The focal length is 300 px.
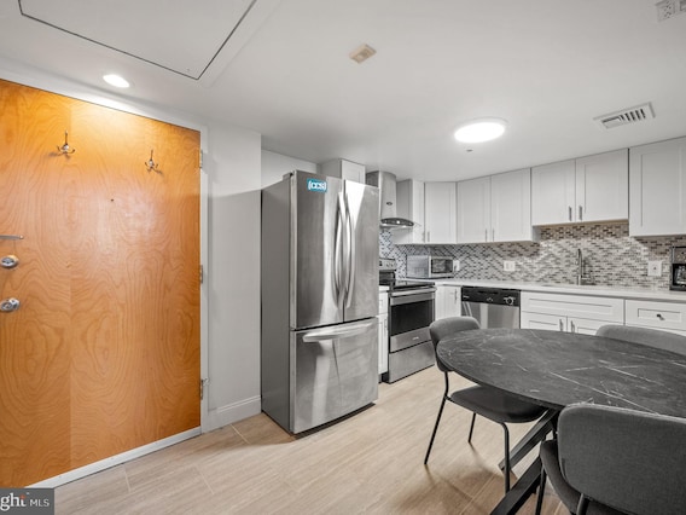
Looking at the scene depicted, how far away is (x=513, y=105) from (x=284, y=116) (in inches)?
64.7

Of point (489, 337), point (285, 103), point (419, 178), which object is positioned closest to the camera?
point (489, 337)

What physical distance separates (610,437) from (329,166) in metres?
3.10

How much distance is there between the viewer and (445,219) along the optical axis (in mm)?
4205

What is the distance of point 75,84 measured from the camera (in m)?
1.87

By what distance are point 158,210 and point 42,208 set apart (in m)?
0.55

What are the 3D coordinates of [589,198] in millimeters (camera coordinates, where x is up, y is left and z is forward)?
(612, -2592, 3054)

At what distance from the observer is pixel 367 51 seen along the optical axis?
154 centimetres

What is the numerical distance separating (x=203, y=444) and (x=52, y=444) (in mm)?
793

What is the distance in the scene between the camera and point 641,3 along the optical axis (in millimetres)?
1215

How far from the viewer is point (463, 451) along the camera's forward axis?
192 cm

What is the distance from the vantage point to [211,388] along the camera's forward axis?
2336 mm

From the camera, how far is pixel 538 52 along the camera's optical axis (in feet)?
4.99

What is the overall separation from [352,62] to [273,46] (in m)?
0.41

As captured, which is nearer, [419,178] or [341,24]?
[341,24]

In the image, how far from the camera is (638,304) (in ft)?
8.19

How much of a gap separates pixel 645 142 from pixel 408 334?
2853 mm

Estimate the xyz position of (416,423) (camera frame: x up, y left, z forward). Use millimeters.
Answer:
(-1258, -560, 2275)

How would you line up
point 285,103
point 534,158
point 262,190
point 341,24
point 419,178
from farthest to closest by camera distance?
point 419,178 → point 534,158 → point 262,190 → point 285,103 → point 341,24

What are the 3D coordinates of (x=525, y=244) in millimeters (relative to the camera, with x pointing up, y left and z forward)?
(162, -2377, 3816)

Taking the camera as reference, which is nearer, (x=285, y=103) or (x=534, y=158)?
(x=285, y=103)

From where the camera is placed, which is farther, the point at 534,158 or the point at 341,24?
the point at 534,158

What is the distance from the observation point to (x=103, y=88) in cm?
196
